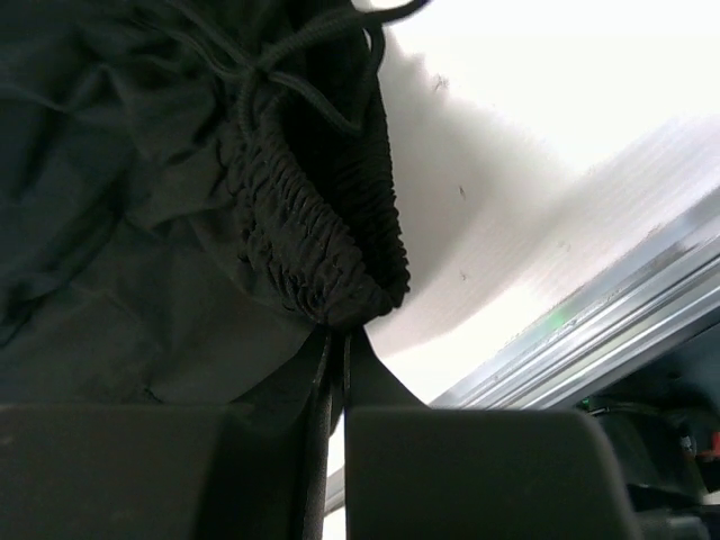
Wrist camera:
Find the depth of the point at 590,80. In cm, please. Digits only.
19.3
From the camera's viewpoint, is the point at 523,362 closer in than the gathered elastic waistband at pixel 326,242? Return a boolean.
False
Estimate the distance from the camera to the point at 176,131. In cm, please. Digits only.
23.2
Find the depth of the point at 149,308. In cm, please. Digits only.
27.9
